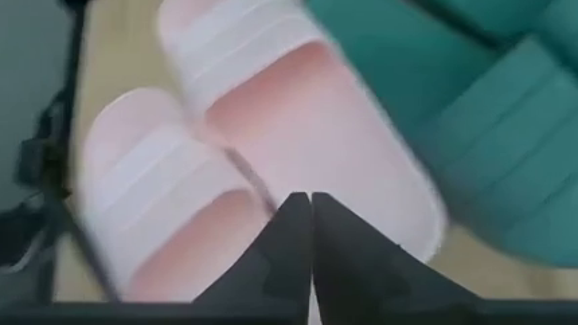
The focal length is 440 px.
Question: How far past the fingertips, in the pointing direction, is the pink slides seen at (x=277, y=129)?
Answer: 16.7 cm

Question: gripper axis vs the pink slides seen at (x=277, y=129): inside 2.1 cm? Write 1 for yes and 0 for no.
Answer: 0

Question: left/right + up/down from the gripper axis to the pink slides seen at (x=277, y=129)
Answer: 0.8 cm left, then 4.1 cm down

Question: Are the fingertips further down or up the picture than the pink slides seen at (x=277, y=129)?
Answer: down

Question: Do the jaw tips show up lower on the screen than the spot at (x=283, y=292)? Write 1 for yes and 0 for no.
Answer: 0

